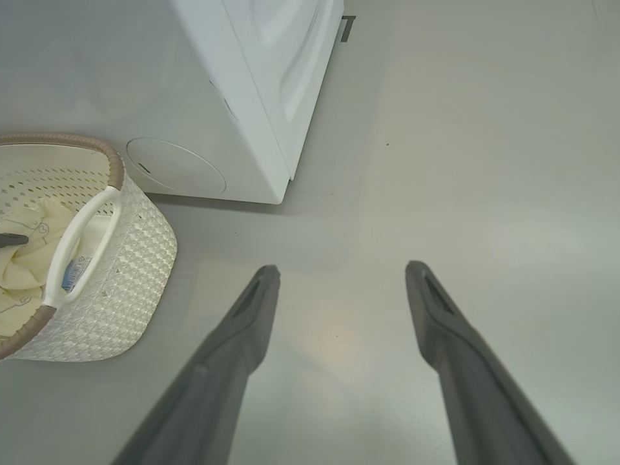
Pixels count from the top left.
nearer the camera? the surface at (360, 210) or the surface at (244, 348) The closer one is the surface at (244, 348).
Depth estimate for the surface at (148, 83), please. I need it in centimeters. I'd say 26.5 cm.
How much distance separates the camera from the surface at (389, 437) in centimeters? About 29.2 cm from the camera.
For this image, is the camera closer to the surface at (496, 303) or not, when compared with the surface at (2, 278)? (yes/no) Yes
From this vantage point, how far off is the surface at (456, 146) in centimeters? The camera is 42.1 cm from the surface at (456, 146).
